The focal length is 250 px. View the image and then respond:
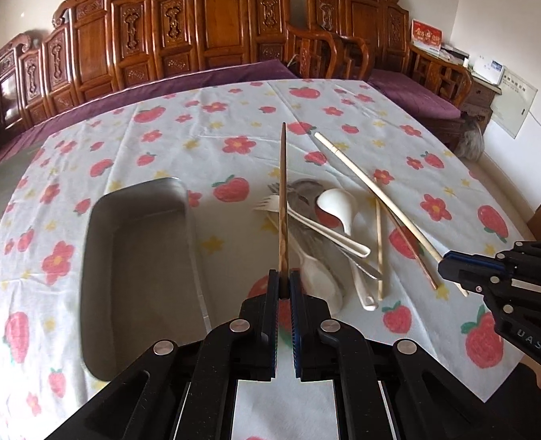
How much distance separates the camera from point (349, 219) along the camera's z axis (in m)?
0.27

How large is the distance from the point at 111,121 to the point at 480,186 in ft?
2.79

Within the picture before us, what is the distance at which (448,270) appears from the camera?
146 millimetres

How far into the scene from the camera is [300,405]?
16.6 cm

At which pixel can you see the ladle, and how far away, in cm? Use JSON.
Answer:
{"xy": [335, 205], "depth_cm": 28.4}

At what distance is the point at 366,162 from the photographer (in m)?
0.37

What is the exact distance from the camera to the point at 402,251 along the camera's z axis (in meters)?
0.27

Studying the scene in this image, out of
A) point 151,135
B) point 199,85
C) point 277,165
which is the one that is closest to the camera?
point 277,165

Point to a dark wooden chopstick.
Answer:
(283, 201)

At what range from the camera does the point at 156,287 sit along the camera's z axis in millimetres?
234

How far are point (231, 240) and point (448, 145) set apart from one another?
4.312 ft

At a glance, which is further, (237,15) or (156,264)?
(237,15)

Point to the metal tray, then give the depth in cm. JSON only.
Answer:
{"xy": [137, 265], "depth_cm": 24.9}

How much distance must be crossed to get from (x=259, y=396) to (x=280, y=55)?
1354 millimetres

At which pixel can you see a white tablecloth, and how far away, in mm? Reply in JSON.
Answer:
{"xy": [221, 265], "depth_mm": 256}

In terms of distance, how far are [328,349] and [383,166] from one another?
36.5cm

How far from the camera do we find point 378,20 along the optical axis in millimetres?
992

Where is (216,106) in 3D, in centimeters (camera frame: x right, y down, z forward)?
(-12.2, -25.0, 49.5)

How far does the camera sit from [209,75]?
37.33 inches

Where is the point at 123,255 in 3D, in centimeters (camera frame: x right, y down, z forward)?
(-17.6, 4.2, 25.4)

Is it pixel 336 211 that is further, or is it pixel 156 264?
pixel 336 211
